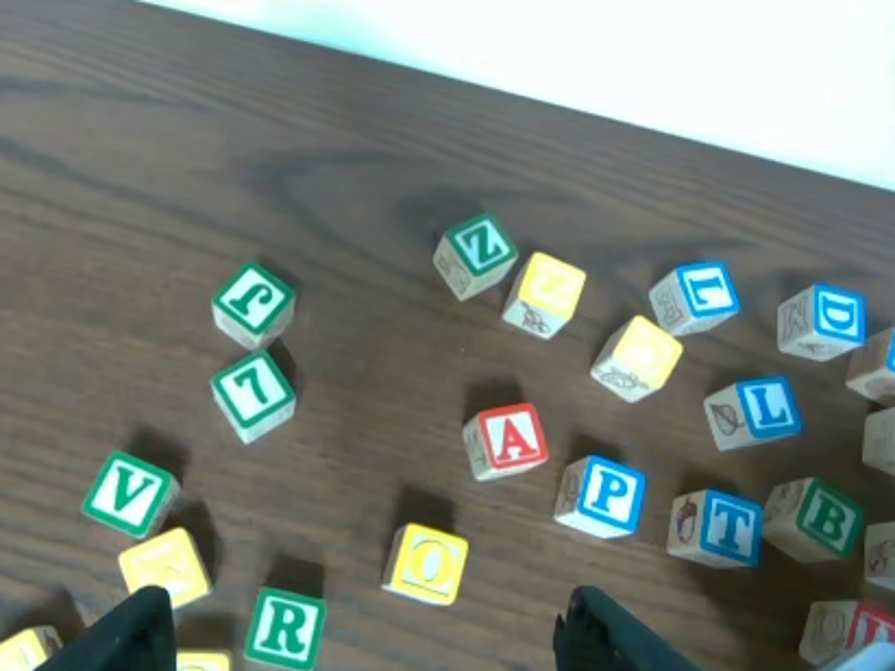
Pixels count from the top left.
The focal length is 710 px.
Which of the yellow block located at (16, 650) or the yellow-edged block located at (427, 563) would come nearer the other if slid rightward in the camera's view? the yellow block
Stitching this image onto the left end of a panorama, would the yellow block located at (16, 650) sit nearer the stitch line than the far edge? no
